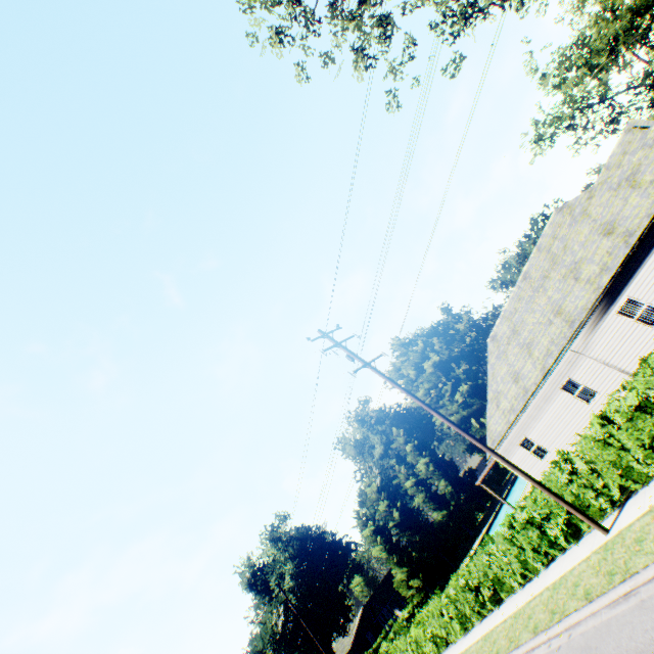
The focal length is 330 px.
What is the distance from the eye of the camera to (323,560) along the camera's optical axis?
50.3 metres

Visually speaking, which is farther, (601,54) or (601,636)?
(601,54)

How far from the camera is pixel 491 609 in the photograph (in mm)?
15328

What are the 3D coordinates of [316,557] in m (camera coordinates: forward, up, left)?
(51.47, -36.27, 1.69)

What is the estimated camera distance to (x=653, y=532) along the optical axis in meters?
7.33

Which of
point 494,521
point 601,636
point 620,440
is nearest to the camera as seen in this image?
point 601,636

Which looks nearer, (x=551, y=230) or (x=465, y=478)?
(x=551, y=230)

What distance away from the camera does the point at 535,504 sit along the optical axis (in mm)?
11438

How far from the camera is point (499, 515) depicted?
35.9m

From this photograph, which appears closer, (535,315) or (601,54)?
(535,315)

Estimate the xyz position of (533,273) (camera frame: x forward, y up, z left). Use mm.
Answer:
(21078, 3458, -13339)

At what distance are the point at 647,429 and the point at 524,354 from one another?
12752 millimetres

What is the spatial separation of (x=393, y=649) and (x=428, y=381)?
122ft

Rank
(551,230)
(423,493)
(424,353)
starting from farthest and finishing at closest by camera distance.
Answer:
(424,353) → (423,493) → (551,230)

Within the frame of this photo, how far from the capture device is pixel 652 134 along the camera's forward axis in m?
14.6

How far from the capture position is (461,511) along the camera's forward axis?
1703 inches

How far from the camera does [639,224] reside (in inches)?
556

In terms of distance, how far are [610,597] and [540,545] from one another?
487 cm

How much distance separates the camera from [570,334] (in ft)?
55.7

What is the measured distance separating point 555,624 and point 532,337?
14.9m

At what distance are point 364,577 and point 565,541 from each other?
8235 centimetres

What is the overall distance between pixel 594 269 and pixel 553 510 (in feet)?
38.7

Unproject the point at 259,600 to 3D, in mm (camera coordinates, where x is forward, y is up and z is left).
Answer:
(49625, -41483, 10313)
